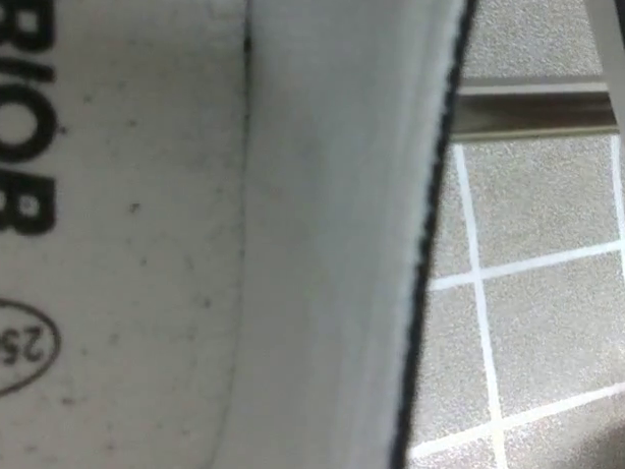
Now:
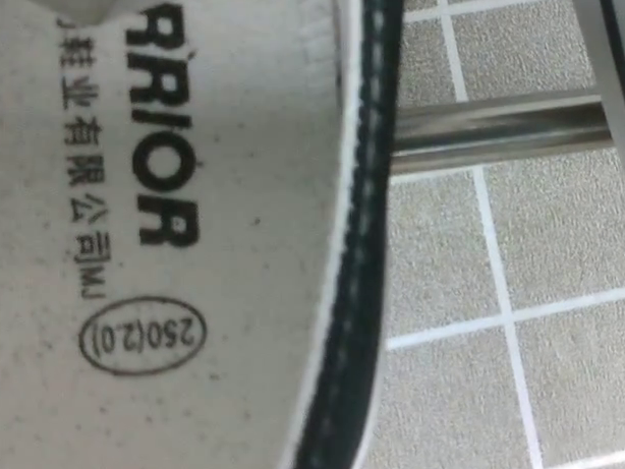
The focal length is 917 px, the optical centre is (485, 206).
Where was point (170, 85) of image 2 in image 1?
[29, 25]
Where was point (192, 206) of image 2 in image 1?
[49, 182]
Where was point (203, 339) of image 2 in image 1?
[54, 353]
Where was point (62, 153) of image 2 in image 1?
out of view
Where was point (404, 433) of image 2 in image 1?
hidden
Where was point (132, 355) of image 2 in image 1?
out of view
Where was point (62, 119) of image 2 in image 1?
out of view
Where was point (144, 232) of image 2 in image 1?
out of view
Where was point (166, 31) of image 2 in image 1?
out of view
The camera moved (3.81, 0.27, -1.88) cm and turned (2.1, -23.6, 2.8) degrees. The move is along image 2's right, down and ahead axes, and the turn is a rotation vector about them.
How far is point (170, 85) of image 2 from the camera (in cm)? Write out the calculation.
Match in image 1: (29, 25)
Lens distortion: small
Corrected for the turn = (29, 25) rotated by (-2.1, 23.6, -2.8) degrees = (434, 88)
Parallax in x = 434 - 170 = 264 px
Pixels from centre = 434 - 485 = -51 px
Depth = (focal length × move right - pixels from centre × move ahead) / parallax = (917 × 3.81 - (-51) × (-1.88)) / 264 = (3493.77 - 95.88) / 264 = 3397.89 / 264 = 12.9 cm
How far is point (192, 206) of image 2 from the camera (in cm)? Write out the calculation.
Match in image 1: (49, 182)
Lens distortion: small
Corrected for the turn = (49, 182) rotated by (-2.1, 23.6, -2.8) degrees = (456, 227)
Parallax in x = 456 - 192 = 264 px
Pixels from centre = 456 - 485 = -29 px
Depth = (focal length × move right - pixels from centre × move ahead) / parallax = (917 × 3.81 - (-29) × (-1.88)) / 264 = (3493.77 - 54.52) / 264 = 3439.25 / 264 = 13.0 cm
